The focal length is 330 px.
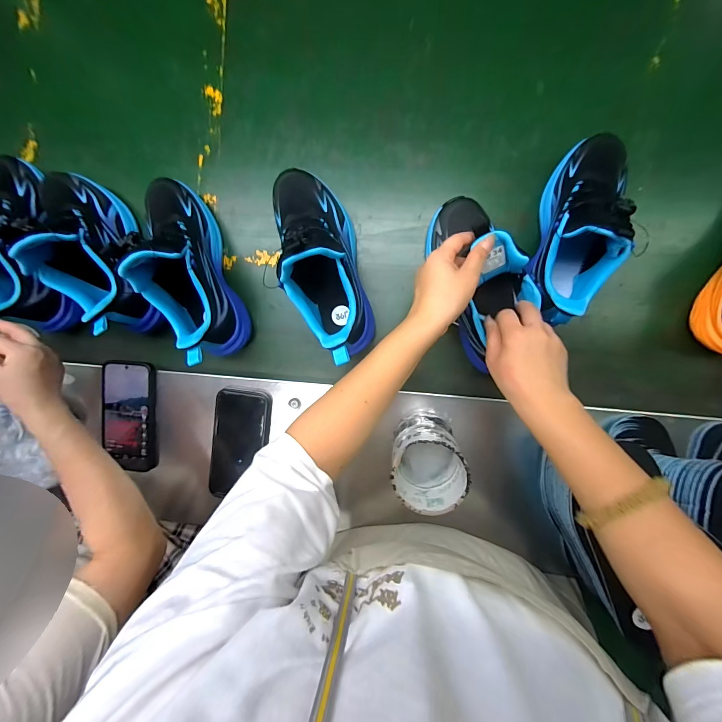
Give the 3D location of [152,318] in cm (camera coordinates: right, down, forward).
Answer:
(-30.6, -6.2, 49.2)

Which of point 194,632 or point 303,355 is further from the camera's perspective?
point 303,355

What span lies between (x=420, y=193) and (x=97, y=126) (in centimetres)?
51.3

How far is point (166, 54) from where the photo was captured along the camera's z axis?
50.0cm

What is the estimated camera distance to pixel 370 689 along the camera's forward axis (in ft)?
0.57

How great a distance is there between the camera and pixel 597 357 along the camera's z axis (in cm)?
46.2

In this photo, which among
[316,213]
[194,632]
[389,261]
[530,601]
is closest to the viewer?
[194,632]

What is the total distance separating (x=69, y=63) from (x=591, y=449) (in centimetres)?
87.9

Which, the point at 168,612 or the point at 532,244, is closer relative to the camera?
the point at 168,612

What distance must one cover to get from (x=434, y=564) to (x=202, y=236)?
47.0cm

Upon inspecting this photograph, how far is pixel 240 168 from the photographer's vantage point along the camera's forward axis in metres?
0.50

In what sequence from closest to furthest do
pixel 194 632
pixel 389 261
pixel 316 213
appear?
pixel 194 632 → pixel 316 213 → pixel 389 261

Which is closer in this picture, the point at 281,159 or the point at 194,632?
the point at 194,632

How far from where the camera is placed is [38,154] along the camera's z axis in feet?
1.73

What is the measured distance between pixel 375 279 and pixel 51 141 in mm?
562

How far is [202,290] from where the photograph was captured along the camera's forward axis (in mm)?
413

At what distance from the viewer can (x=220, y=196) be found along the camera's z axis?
507 millimetres

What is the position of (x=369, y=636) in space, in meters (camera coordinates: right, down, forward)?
(0.005, 0.164, 0.199)

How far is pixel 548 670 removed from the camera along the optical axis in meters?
0.19

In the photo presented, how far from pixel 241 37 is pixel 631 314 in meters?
0.68

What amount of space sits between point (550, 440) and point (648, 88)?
0.50 meters

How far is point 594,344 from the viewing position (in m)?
0.46

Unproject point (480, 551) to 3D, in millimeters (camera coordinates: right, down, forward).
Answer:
(139, 223, 391)
